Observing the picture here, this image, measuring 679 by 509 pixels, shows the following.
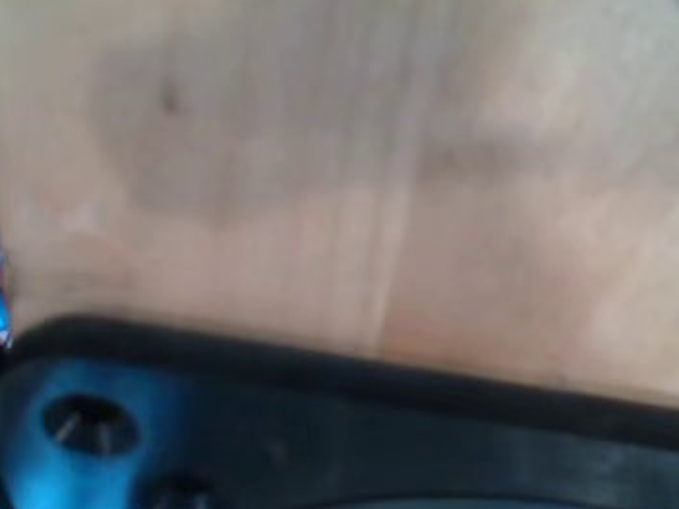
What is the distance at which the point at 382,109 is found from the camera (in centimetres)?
11.3

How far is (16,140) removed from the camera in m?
0.119

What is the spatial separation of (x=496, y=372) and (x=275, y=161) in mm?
38

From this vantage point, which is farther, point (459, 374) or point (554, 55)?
point (459, 374)

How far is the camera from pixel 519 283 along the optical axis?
5.00 inches

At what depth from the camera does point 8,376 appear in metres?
0.138

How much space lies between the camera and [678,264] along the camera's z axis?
0.123m

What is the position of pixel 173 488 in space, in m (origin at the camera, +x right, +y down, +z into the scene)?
(-0.021, 0.030, 0.148)

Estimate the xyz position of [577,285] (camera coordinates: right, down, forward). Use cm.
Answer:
(2.5, 0.3, 12.6)

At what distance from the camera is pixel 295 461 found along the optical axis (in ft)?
0.464

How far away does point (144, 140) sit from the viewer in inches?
4.64

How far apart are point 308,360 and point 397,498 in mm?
19

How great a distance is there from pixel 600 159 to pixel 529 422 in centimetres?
3.5

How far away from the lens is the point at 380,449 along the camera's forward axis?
0.138m

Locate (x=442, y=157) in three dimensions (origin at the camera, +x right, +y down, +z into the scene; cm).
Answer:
(1.0, -0.9, 11.7)

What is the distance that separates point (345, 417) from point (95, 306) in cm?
3.2

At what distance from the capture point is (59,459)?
14.7 centimetres

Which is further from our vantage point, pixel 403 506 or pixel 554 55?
pixel 403 506

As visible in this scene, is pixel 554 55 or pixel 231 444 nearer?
pixel 554 55
